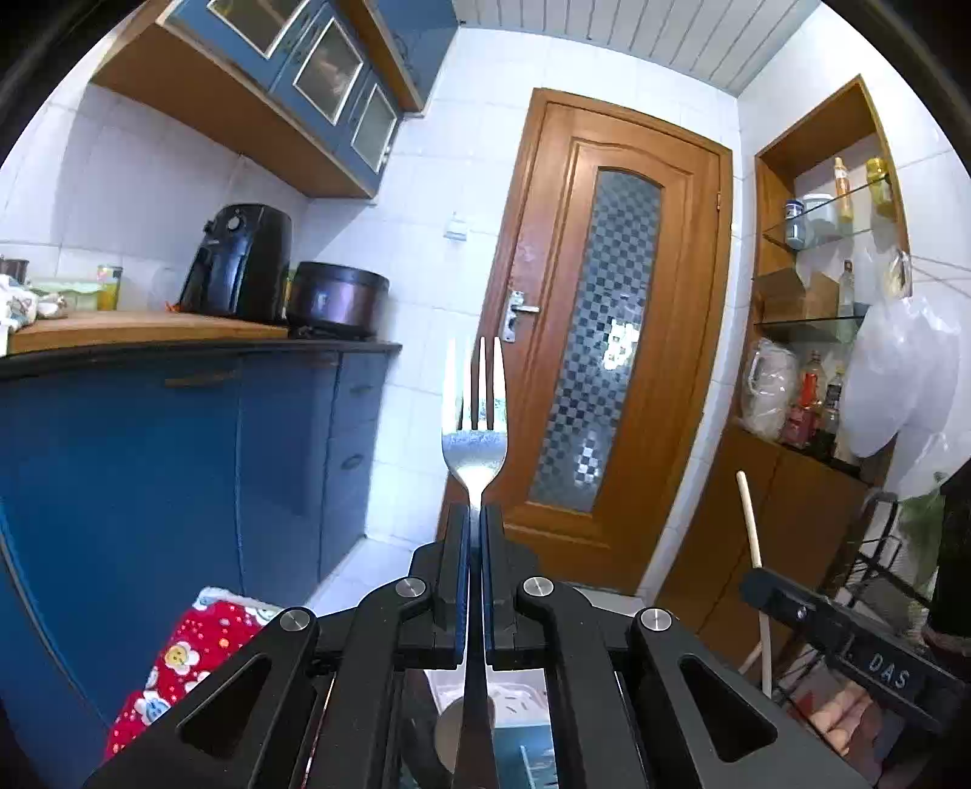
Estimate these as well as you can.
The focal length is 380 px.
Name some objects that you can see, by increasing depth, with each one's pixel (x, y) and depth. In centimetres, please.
- black air fryer: [238, 270], 64.7 cm
- white plastic bag: [771, 374], 91.1 cm
- dark rice cooker: [339, 301], 99.2 cm
- brown wooden door: [615, 226], 116.3 cm

